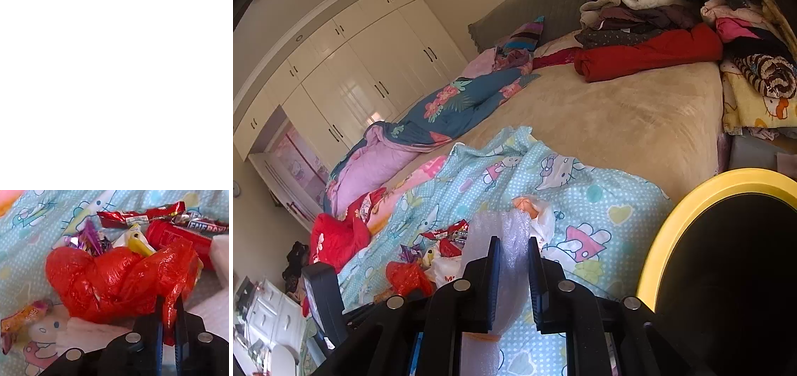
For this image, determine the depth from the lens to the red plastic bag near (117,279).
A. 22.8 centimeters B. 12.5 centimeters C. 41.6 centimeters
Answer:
B
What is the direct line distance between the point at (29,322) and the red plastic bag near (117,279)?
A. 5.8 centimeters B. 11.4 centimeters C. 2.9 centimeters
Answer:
B
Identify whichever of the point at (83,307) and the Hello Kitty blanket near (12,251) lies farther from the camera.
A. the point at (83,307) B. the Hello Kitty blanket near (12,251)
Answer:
B
